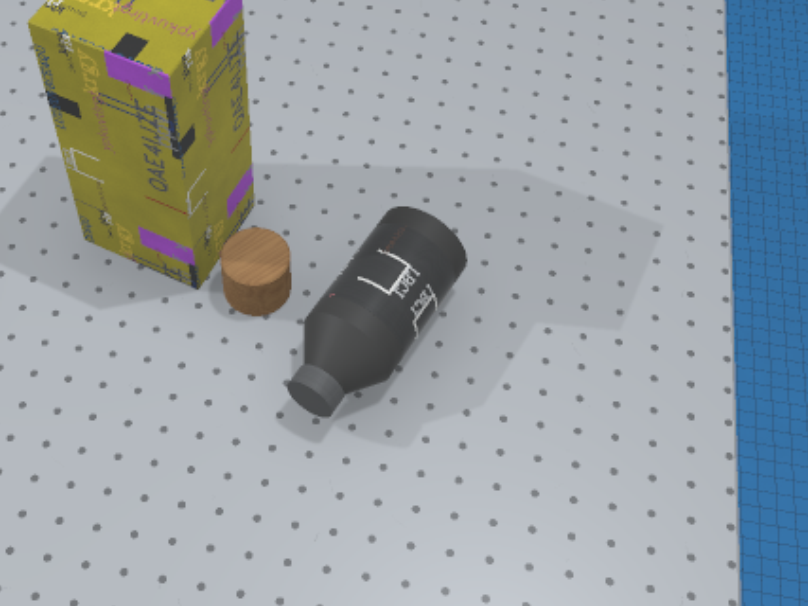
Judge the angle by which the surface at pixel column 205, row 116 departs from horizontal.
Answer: 90°.
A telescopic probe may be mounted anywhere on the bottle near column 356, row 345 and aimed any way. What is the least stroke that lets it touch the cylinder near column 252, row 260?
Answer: 2.7 centimeters.
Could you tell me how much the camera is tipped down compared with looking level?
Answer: 58°.
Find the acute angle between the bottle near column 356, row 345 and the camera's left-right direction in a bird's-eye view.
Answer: 59°.
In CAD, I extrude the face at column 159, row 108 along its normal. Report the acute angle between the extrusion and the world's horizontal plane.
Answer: 0°.
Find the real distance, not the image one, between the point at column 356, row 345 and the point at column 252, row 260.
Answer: 9.1 centimeters.
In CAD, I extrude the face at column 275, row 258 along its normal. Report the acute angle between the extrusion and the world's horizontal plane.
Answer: 89°.
